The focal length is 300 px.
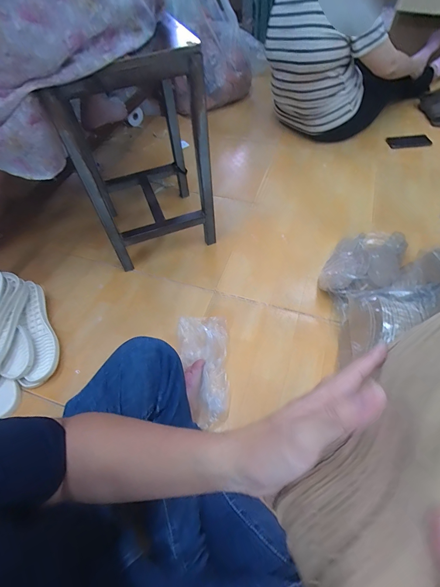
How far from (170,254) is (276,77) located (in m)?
0.87

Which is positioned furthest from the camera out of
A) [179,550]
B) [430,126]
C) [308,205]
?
[430,126]

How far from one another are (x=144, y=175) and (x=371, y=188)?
79.5 centimetres

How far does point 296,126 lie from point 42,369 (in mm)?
1274

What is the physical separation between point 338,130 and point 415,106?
1.466 ft

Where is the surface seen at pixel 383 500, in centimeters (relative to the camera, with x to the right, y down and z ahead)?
(10.5, 13.3, 19.2)

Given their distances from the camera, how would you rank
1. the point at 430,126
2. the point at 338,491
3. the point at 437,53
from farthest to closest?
the point at 437,53
the point at 430,126
the point at 338,491

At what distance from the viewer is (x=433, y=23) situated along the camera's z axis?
149.1 centimetres

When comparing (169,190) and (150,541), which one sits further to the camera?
(169,190)

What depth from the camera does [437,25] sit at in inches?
58.73

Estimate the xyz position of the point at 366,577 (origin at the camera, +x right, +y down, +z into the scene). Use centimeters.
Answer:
(8.4, 16.3, 17.2)

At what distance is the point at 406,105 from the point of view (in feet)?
4.50

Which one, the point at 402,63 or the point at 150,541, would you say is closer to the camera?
the point at 150,541

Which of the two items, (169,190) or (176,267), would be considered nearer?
(176,267)

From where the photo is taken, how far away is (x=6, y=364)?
69.6cm

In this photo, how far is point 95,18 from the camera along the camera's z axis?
18.12 inches

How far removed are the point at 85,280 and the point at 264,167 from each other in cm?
80.6

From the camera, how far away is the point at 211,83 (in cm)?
133.4

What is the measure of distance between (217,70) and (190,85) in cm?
94.1

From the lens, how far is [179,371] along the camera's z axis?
522mm

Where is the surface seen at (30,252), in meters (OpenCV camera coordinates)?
(-0.635, -0.138, 1.004)

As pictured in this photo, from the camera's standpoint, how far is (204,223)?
2.816 feet

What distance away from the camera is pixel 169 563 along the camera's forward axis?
43.6cm
